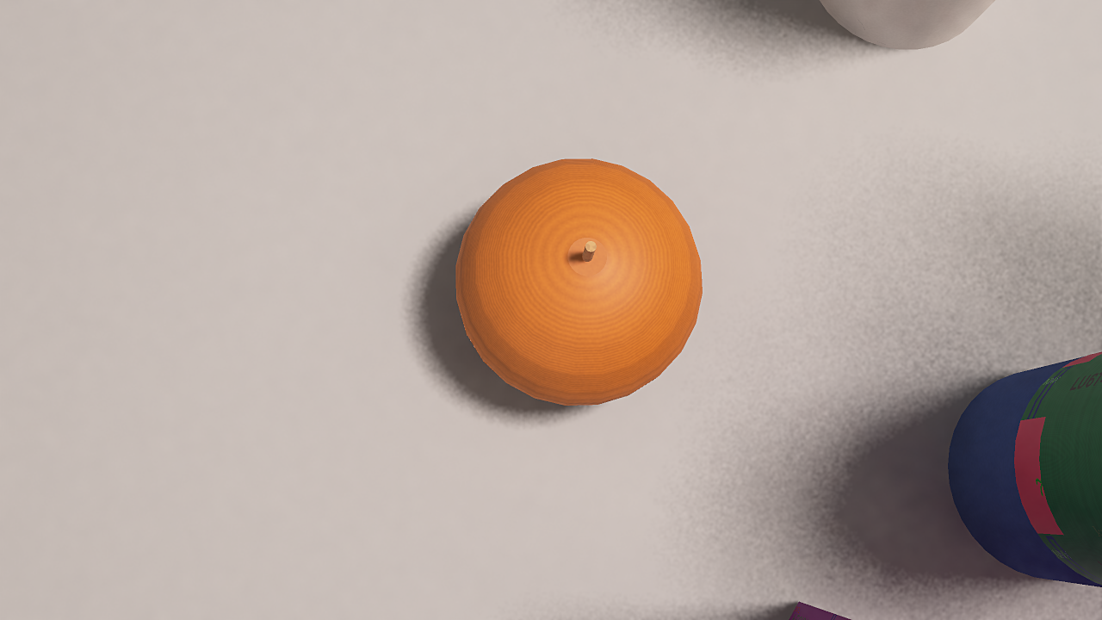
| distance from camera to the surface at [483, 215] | 26.3 cm |
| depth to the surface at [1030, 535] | 26.3 cm |
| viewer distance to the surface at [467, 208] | 30.9 cm |
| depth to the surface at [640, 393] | 30.1 cm |
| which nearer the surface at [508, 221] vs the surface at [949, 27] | the surface at [508, 221] |
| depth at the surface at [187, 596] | 28.6 cm |
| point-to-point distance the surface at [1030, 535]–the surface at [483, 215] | 15.9 cm |
